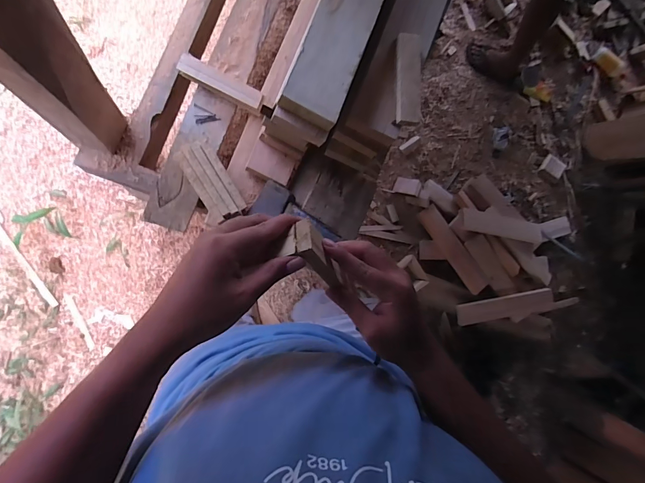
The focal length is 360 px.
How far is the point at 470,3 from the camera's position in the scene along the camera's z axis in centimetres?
153.2

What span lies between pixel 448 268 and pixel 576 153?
853 mm

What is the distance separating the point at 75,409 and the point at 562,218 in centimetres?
183.1

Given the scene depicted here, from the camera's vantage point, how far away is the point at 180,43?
0.661m

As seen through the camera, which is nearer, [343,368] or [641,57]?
[343,368]

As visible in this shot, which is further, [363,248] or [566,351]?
[566,351]

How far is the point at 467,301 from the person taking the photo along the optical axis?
1430 mm

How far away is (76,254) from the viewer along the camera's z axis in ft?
4.517

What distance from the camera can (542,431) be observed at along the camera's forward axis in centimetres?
150.4

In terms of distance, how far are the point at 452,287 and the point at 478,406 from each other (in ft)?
3.327

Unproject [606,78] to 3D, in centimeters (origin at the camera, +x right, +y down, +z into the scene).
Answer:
(135.1, -77.6, 170.9)

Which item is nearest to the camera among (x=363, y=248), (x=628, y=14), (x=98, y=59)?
(x=363, y=248)

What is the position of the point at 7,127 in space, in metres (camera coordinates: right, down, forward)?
(-1.317, -0.477, 1.491)

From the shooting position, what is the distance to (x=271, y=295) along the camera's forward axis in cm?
137.1

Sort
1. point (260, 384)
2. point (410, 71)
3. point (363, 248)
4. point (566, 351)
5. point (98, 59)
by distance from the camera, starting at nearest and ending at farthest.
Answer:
point (260, 384) → point (363, 248) → point (410, 71) → point (98, 59) → point (566, 351)

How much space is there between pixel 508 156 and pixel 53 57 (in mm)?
1664

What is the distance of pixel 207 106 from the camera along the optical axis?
2.129ft

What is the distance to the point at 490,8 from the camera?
5.084ft

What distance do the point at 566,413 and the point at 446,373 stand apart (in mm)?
1411

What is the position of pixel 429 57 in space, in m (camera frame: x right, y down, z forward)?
(0.453, -0.779, 1.518)

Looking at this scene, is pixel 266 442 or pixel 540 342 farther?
pixel 540 342

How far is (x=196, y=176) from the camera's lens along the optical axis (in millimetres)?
615

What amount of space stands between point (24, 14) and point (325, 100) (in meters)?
0.307
